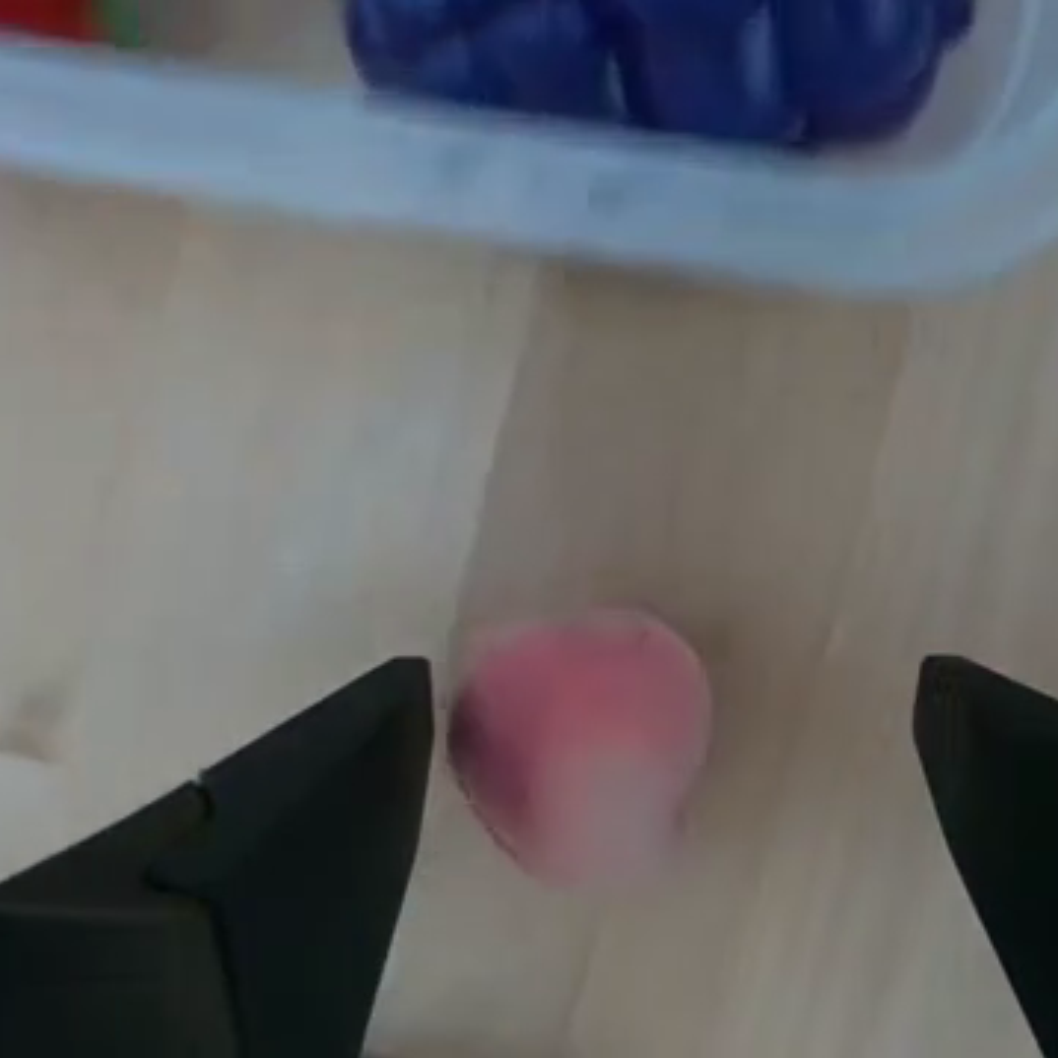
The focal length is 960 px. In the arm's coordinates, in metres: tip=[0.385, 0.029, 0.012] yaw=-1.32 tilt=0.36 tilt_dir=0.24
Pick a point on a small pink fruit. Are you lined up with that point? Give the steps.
Small pink fruit: pixel (580, 743)
Where the gripper would land: (682, 703)
Gap right in the picture: about -0.011 m
Gap up in the picture: about -0.004 m
Picture right, in the arm's axes = (cos(yaw), sin(yaw)) = (cos(-1.32), sin(-1.32)) = (0.248, -0.969)
Picture up, in the arm's axes = (-sin(yaw), cos(yaw)) = (0.969, 0.248)
Move = gap right * picture right + gap up * picture up = -0.011 * (0.248, -0.969) + (-0.004) * (0.969, 0.248) = (-0.007, 0.010) m
Goal = tip + move = (0.385, 0.029) + (-0.007, 0.010) = (0.378, 0.039) m
Length of the move = sqrt((-0.007)^2 + 0.010^2) = 0.012 m
Lined up (within 0.02 m)? 0.012 < 0.02, so yes
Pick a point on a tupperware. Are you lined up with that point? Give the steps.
Tupperware: pixel (527, 181)
Where the gripper would land: (682, 703)
Gap right in the picture: about -0.014 m
Gap up in the picture: about 0.046 m
Picture right, in the arm's axes = (cos(yaw), sin(yaw)) = (cos(-1.32), sin(-1.32)) = (0.248, -0.969)
Picture up, in the arm's axes = (-sin(yaw), cos(yaw)) = (0.969, 0.248)
Move = gap right * picture right + gap up * picture up = -0.014 * (0.248, -0.969) + 0.046 * (0.969, 0.248) = (0.041, 0.025) m
Goal = tip + move = (0.385, 0.029) + (0.041, 0.025) = (0.426, 0.054) m
Length of the move = sqrt(0.041^2 + 0.025^2) = 0.048 m
Lined up (within 0.02 m)? 0.048 >= 0.02, so no
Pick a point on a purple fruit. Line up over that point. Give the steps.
Purple fruit: pixel (660, 54)
Where the gripper would land: (682, 703)
Gap right in the picture: about -0.004 m
Gap up in the picture: about 0.061 m
Picture right, in the arm's axes = (cos(yaw), sin(yaw)) = (cos(-1.32), sin(-1.32)) = (0.248, -0.969)
Picture up, in the arm's axes = (-sin(yaw), cos(yaw)) = (0.969, 0.248)
Move = gap right * picture right + gap up * picture up = -0.004 * (0.248, -0.969) + 0.061 * (0.969, 0.248) = (0.058, 0.019) m
Goal = tip + move = (0.385, 0.029) + (0.058, 0.019) = (0.443, 0.048) m
Length of the move = sqrt(0.058^2 + 0.019^2) = 0.061 m
Lined up to begin with (within 0.02 m)? 0.061 >= 0.02, so no
